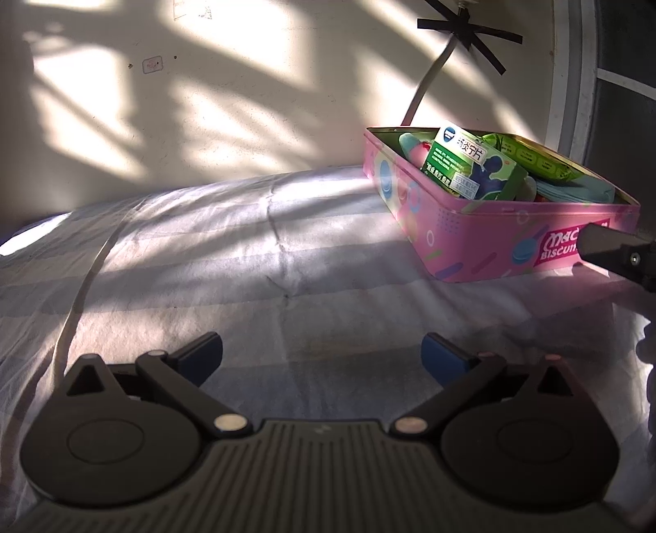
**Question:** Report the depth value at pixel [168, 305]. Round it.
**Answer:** Approximately 23 centimeters.

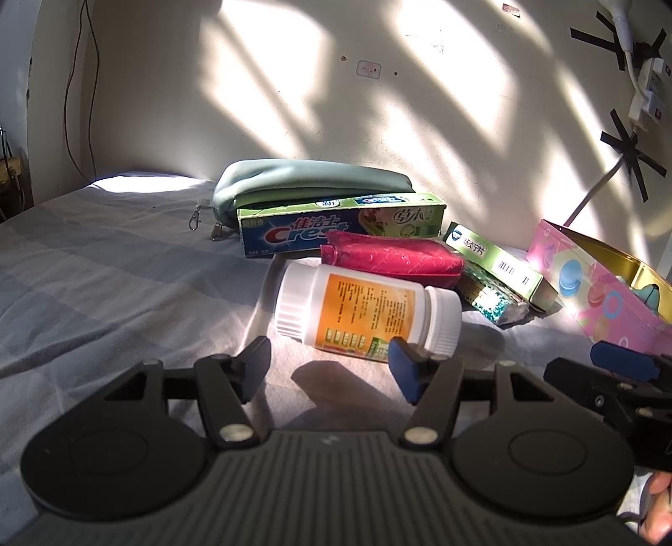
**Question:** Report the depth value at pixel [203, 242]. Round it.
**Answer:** Approximately 29 centimeters.

